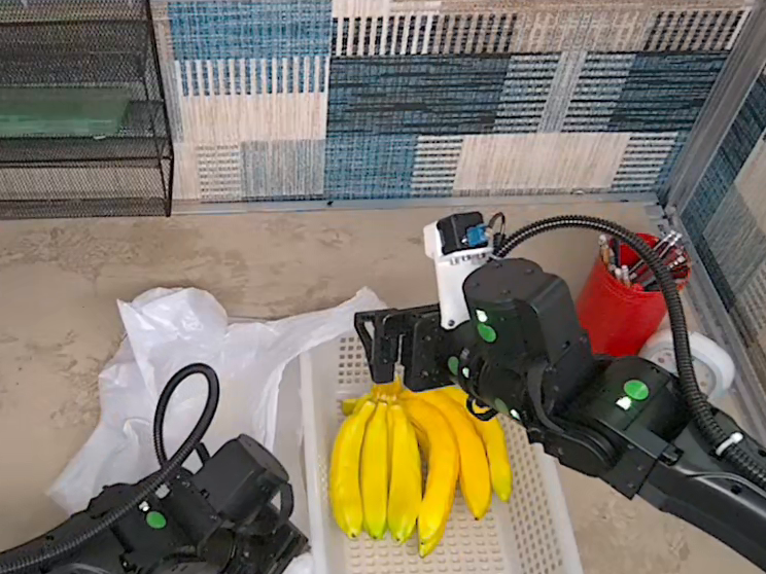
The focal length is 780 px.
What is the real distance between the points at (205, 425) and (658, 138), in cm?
92.0
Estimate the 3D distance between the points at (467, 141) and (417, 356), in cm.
64.4
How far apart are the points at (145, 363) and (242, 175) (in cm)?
41.4
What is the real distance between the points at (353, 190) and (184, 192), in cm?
27.2
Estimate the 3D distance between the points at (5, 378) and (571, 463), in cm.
75.6
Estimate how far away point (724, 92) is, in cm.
108.5
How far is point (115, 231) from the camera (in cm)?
122.3
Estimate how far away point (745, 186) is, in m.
1.10
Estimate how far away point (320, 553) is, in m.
0.79
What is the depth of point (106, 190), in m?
1.26
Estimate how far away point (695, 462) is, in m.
0.48
